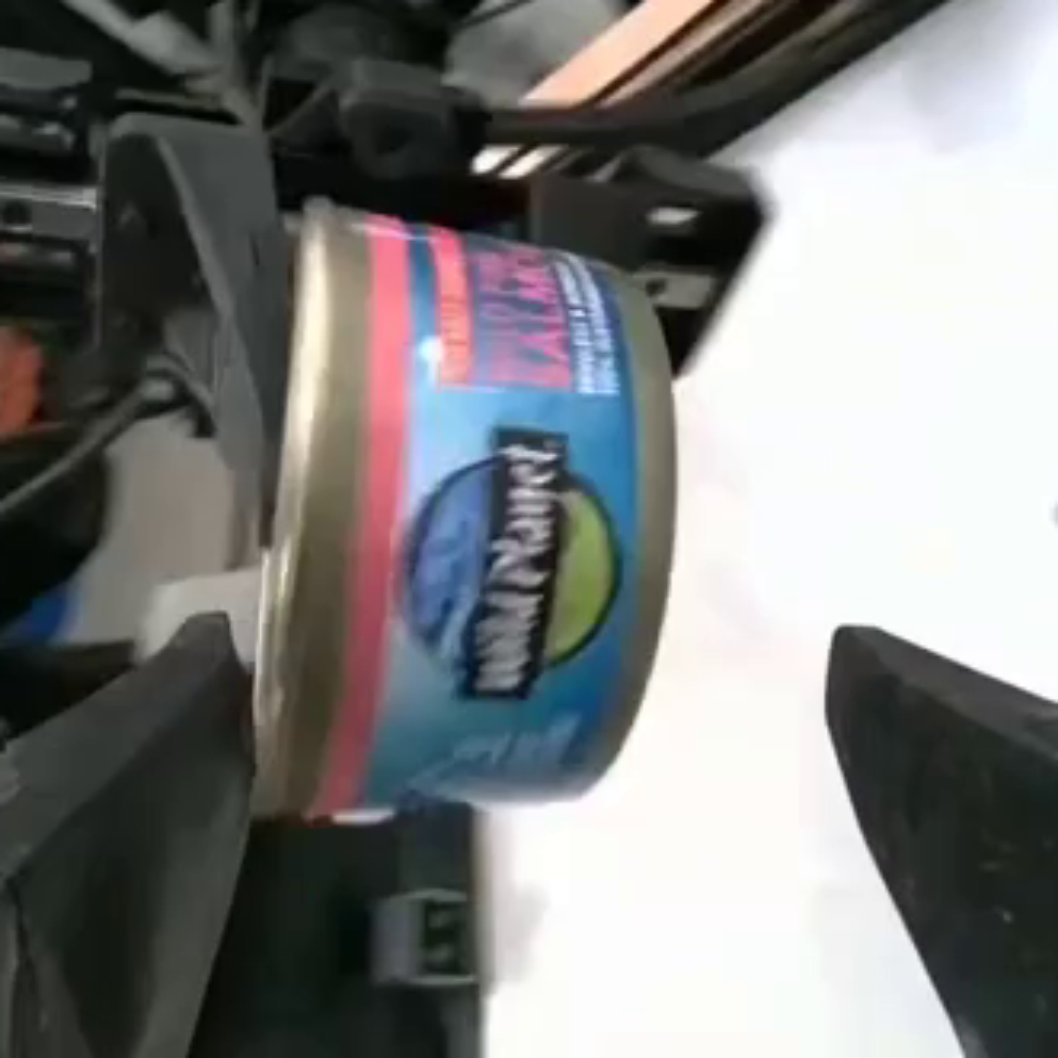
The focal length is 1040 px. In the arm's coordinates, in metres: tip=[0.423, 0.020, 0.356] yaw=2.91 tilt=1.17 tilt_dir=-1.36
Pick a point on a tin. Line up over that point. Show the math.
Tin: pixel (458, 551)
Going straight down, the gripper lands at: (557, 663)
Gap right in the picture ≈ 0.000 m
Gap up in the picture ≈ 0.008 m
Picture right, in the arm's axes = (cos(yaw), sin(yaw)) = (cos(2.91), sin(2.91)) = (-0.973, 0.230)
Picture up, in the arm's axes = (-sin(yaw), cos(yaw)) = (-0.230, -0.973)
Move = gap right × picture right + gap up × picture up = 0.000 × (-0.973, 0.230) + 0.008 × (-0.230, -0.973) = (-0.002, -0.008) m
New position = tip + move = (0.423, 0.020) + (-0.002, -0.008) = (0.421, 0.012) m
Length of the move = √((-0.002)² + (-0.008)²) = 0.008 m
Lined up to begin with (within 0.02 m)? 0.008 < 0.02, so yes
